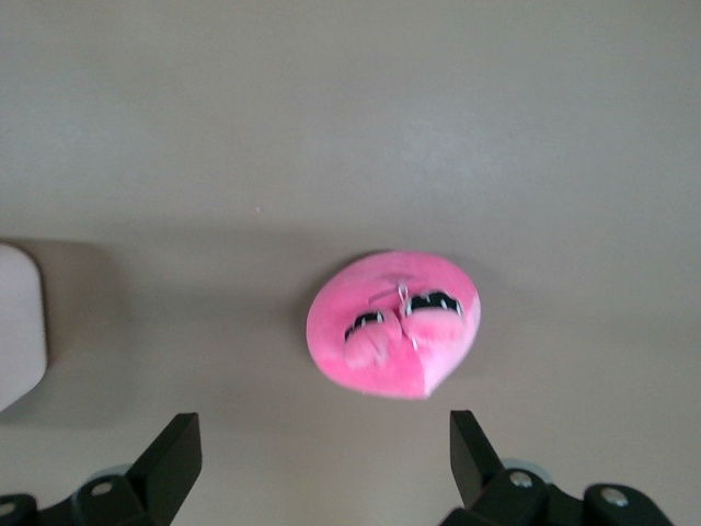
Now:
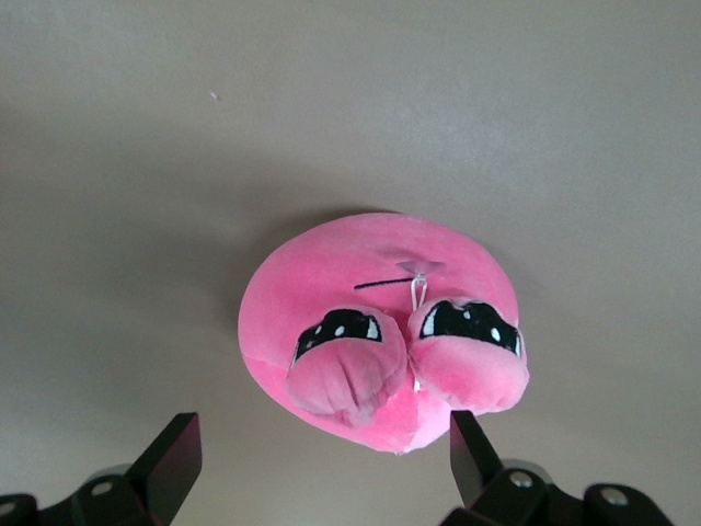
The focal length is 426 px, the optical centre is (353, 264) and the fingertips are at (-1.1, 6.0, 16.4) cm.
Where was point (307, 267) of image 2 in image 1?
[339, 297]
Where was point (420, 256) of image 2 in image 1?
[401, 275]
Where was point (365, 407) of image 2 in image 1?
[383, 352]
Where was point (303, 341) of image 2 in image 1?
[347, 335]
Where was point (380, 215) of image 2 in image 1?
[376, 255]
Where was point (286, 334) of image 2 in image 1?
[337, 337]
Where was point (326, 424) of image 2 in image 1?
[371, 383]
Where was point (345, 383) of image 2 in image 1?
[371, 344]
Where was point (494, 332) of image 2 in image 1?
[442, 303]
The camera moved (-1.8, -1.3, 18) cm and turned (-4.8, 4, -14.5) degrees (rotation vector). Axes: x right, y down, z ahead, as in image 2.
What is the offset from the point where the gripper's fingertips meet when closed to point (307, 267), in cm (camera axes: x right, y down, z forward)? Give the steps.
Match in image 1: (339, 297)
Lens distortion: small, but the point shifts too little to triangulate reliably
Depth by eye ≈ 26.4 cm
Right of the camera = (x − centre x) × depth / focal length = (307 − 353) × 26.4 / 426 = -2.9 cm
Down from the camera = (y − centre y) × depth / focal length = (267 − 264) × 26.4 / 426 = 0.2 cm
From the fingertips = (right, down, depth) − fingertips = (-2.9, 0.2, 26.4) − (-1.1, 6.0, 16.4) = (-1.8, -5.8, 10.0) cm
Between the fingers? no
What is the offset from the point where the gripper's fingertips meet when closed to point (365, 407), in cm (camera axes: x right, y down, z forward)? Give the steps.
Match in image 1: (383, 352)
Lens distortion: small
With the camera's turn undone = (383, 352) rotated by (4.8, -4, 14.5) degrees = (335, 317)
Parallax in y = 317 − 407 = -90 px
Pixels from centre = 317 − 264 = 53 px
Depth = (focal length × move down − pixels from centre × move ahead) / parallax = (426 × (-1.3) − 53 × 18) / (-90) = (-553.8 − 954) / (-90) = -1507.8 / (-90) = 16.8 cm
Right of the camera = (x − centre x) × depth / focal length = (365 − 353) × 16.8 / 426 = 0.5 cm
Down from the camera = (y − centre y) × depth / focal length = (407 − 264) × 16.8 / 426 = 5.6 cm
From the fingertips = (right, down, depth) − fingertips = (0.5, 5.6, 16.8) − (-1.1, 6.0, 16.4) = (1.6, -0.4, 0.4) cm
Between the fingers? yes
